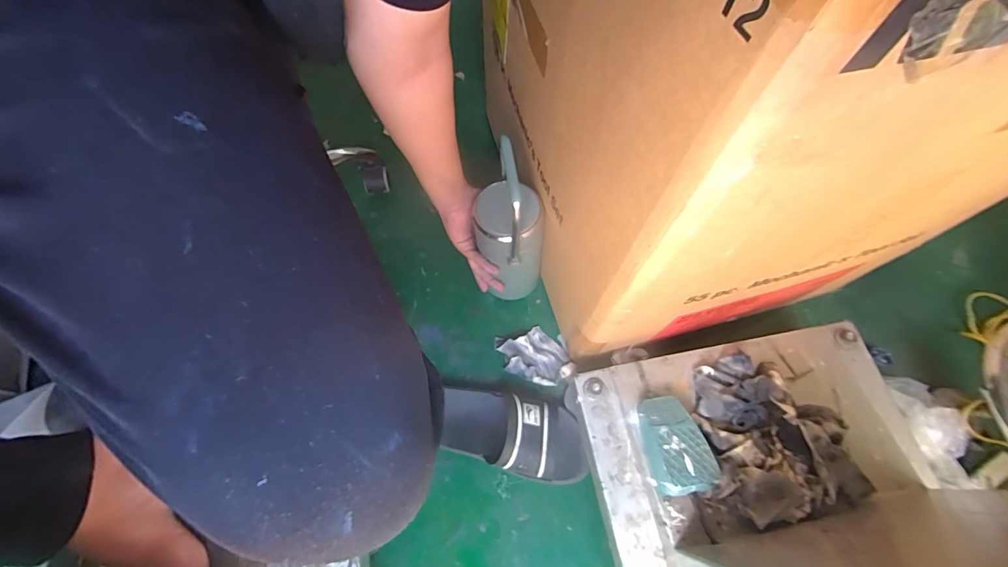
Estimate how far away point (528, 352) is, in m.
0.689
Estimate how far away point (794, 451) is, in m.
0.496
